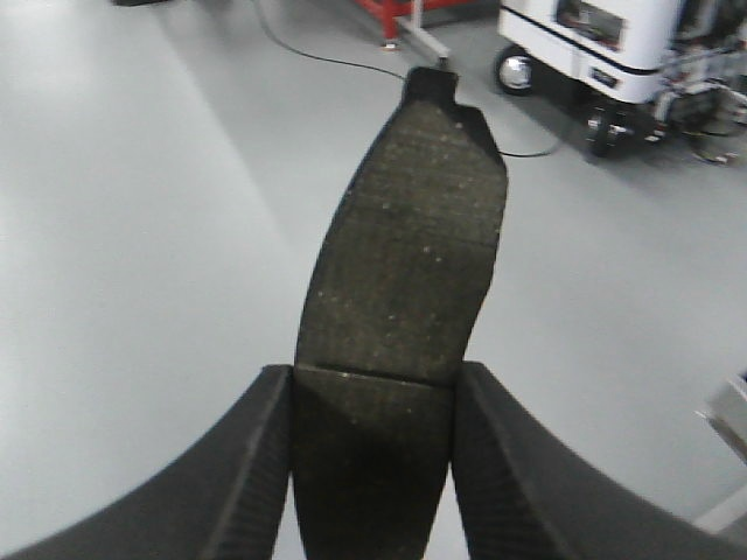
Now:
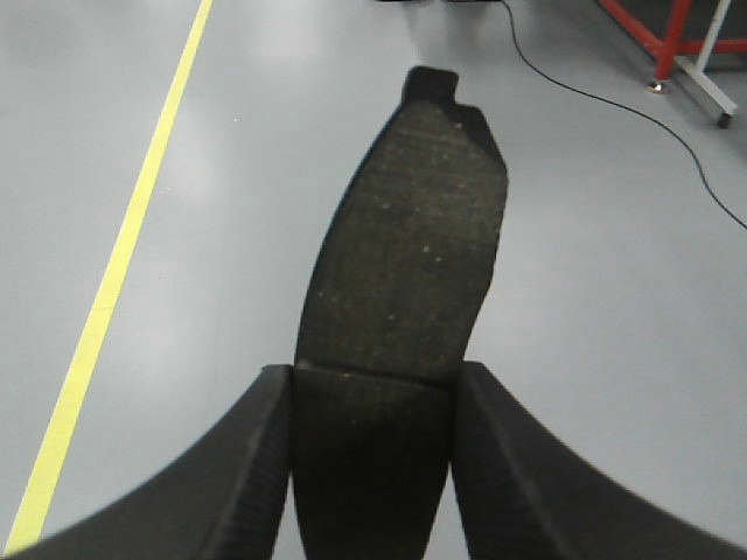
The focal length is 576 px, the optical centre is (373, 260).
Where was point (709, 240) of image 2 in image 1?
hidden
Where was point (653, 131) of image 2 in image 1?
[391, 81]
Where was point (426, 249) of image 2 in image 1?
moved
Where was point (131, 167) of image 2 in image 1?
out of view
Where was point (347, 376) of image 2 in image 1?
moved
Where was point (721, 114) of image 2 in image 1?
[439, 59]
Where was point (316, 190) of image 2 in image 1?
[95, 187]
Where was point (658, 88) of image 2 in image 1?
[391, 46]
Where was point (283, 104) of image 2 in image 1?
[42, 116]
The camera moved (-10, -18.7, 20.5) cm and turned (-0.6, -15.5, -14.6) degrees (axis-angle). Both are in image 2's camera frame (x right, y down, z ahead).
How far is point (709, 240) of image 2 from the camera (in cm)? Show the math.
Match in image 1: hidden, so can't triangulate
Depth by eye ≈ 165.1 cm
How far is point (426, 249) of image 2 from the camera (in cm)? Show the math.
Match in image 1: it moved, so can't triangulate
Depth by eye ≈ 12.4 cm
